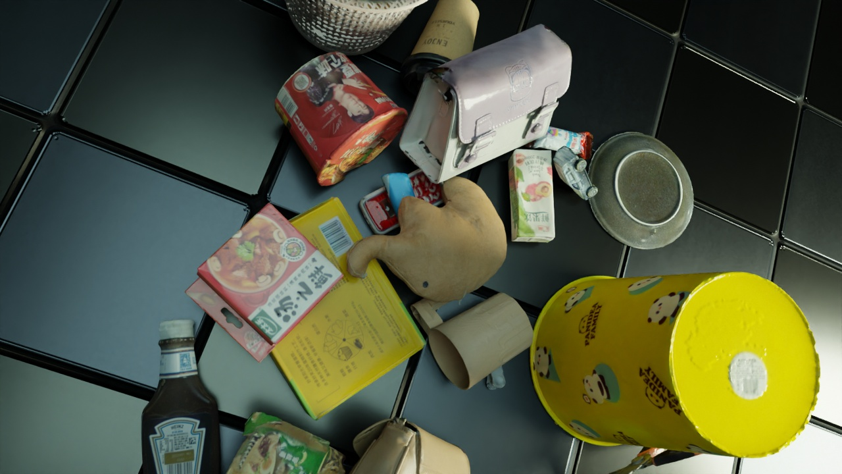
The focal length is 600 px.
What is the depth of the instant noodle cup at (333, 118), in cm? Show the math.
Opposite edges: (291, 75), (373, 159)
Real size across the view ≈ 14.2 cm
Size in pixels = √((373 - 291)² + (159 - 75)²) = 117 px
Distance = focal length · real size / size in pixels = 600 · 14.2 / 117 = 72.8 cm
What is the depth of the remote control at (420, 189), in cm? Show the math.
Opposite edges: (366, 222), (439, 184)
Real size across the view ≈ 10.8 cm
Size in pixels = √((439 - 366)² + (222 - 184)²) = 82 px
Distance = focal length · real size / size in pixels = 600 · 10.8 / 82 = 79.0 cm
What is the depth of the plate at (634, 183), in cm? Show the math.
Opposite edges: (641, 132), (641, 249)
Real size across the view ≈ 17.1 cm
Size in pixels = 249 - 132 = 117 px
Distance = focal length · real size / size in pixels = 600 · 17.1 / 117 = 87.7 cm
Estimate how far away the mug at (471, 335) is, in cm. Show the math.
Opposite edges: (432, 354), (523, 309)
Real size across the view ≈ 12.7 cm
Size in pixels = √((523 - 432)² + (354 - 309)²) = 102 px
Distance = focal length · real size / size in pixels = 600 · 12.7 / 102 = 74.7 cm
